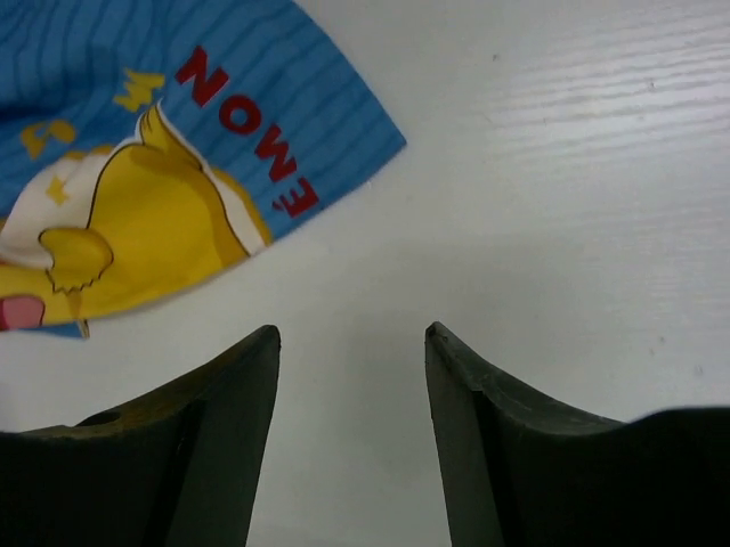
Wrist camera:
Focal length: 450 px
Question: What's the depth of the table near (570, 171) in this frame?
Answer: 18.5 centimeters

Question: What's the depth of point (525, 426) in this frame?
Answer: 6.6 centimeters

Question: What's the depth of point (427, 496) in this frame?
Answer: 23.0 centimeters

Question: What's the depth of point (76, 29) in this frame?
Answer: 24.3 centimeters

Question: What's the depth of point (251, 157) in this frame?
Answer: 22.5 centimeters

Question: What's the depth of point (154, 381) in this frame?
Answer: 28.1 centimeters

